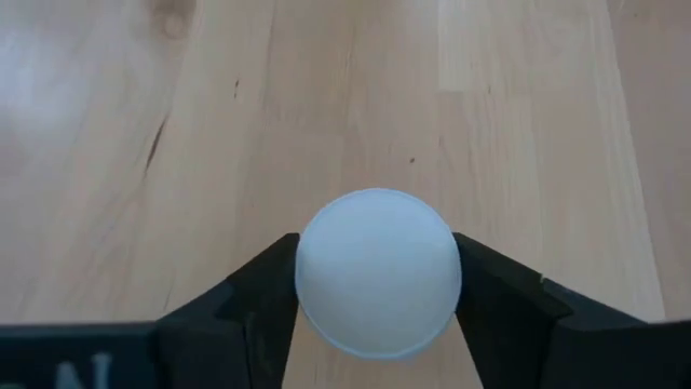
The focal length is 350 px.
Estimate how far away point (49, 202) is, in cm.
17.3
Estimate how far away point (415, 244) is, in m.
0.091
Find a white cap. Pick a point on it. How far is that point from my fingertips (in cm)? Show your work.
Where the fingertips would meet: pixel (378, 252), depth ≈ 10.9 cm
White cap: pixel (378, 260), depth ≈ 9.0 cm
Ahead = object depth - fingertip depth = 9.0 - 10.9 = -1.9 cm
Right of the fingertips ≈ -0.2 cm
Down from the fingertips ≈ -0.1 cm
Total distance = √(ahead² + right² + down²) = √((-1.9)² + (-0.2)² + (-0.1)²) = 1.9 cm
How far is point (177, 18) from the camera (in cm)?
20.4
